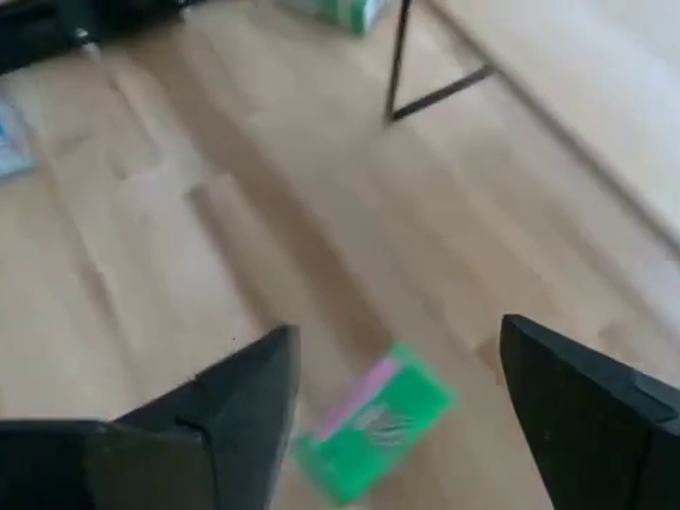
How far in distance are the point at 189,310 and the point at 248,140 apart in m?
0.172

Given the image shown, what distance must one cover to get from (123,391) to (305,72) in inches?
13.50

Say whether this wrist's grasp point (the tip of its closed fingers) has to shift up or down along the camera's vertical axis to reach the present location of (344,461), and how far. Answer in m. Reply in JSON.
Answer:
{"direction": "down", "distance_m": 0.076}

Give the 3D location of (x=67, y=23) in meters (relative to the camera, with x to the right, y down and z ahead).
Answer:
(-0.273, -0.233, 0.467)

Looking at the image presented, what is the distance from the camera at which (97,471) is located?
3.9 centimetres

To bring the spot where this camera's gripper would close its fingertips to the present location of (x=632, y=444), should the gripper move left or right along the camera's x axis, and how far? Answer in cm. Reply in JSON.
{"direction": "right", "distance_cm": 2.5}

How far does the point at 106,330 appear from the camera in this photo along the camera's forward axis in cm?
36.0

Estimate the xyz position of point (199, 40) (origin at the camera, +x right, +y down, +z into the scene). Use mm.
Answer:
(-151, -231, 497)

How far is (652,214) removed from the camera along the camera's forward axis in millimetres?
410

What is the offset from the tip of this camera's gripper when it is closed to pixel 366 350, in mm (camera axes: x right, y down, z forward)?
(6, 56, 247)

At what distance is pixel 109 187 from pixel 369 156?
9.28 inches

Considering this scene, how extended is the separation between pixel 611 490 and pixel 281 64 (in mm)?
490

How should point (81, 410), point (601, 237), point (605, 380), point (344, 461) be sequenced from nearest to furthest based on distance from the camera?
point (605, 380)
point (344, 461)
point (81, 410)
point (601, 237)

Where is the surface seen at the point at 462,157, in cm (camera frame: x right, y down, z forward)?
(11.7, -9.3, 43.5)

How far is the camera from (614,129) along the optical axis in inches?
17.81

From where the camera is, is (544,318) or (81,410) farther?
(544,318)

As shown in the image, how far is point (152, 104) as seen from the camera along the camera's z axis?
1.504 feet

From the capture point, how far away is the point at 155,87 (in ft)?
1.534

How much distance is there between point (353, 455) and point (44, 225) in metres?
0.340

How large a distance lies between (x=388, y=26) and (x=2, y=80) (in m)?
0.404

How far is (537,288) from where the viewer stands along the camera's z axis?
0.379 metres

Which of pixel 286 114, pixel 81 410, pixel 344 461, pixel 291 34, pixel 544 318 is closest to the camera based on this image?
pixel 344 461

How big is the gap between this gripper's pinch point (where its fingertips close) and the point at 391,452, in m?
0.127

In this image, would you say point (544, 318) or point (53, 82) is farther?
point (53, 82)

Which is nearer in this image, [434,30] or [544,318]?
[544,318]

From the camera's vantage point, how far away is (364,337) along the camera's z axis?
0.359 meters

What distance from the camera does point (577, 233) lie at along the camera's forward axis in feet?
1.315
